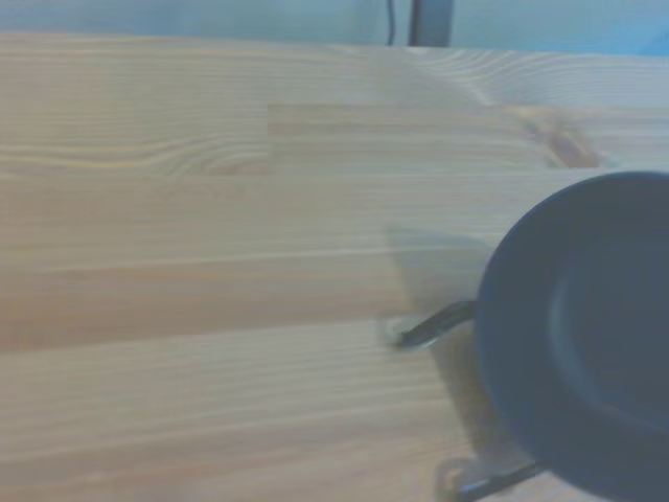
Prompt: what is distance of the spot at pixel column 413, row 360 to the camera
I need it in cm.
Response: Approx. 30.9 cm.

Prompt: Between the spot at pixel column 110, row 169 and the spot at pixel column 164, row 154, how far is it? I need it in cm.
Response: Approx. 2.7 cm.

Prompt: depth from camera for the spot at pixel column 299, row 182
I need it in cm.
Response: Approx. 33.6 cm.

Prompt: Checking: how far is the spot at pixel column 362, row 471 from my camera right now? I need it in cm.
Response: Approx. 28.2 cm.

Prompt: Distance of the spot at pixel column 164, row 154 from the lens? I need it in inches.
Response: Approx. 12.8 in.

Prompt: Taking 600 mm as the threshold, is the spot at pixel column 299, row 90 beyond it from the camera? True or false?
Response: False.

